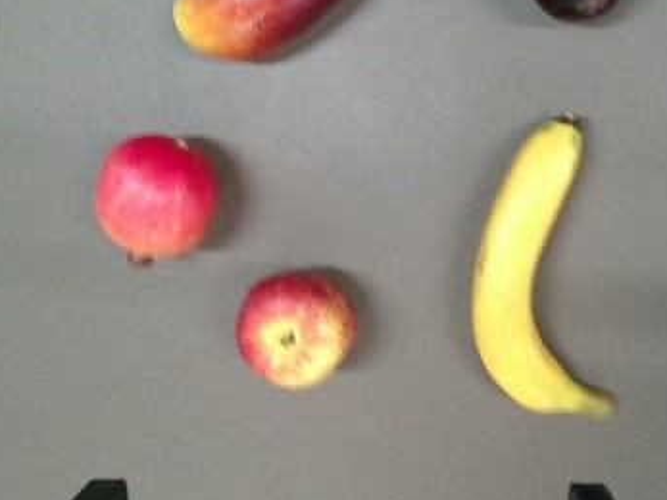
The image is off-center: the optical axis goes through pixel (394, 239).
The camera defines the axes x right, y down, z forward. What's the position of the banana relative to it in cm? (7.6, 7.5, 46.1)
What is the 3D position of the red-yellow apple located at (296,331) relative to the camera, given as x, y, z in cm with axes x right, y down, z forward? (-6.0, 5.7, 45.8)
